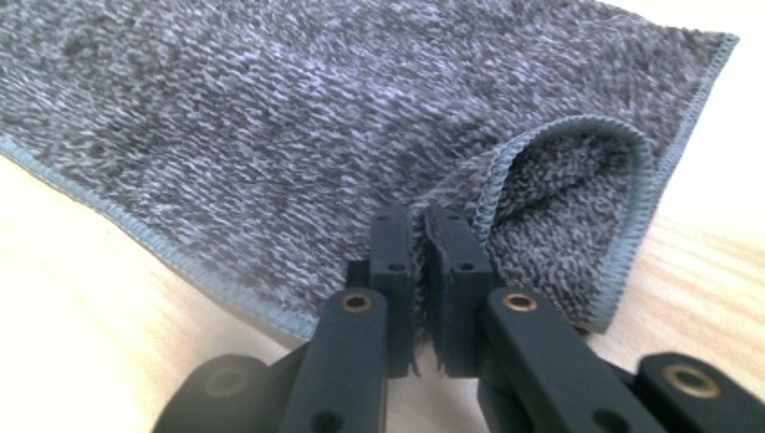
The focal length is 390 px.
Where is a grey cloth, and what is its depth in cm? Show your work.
Position in the image: (240, 121)
Edges: (27, 168), (672, 168)
Size in the image = 672 − 27 = 645 px
Physical size ≈ 20.9 cm
Distance from the camera = focal length × physical size / size in the image = 390 × 20.9 / 645 = 12.6 cm
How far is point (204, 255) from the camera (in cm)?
9.9
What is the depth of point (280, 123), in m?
0.126
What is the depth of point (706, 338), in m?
0.103
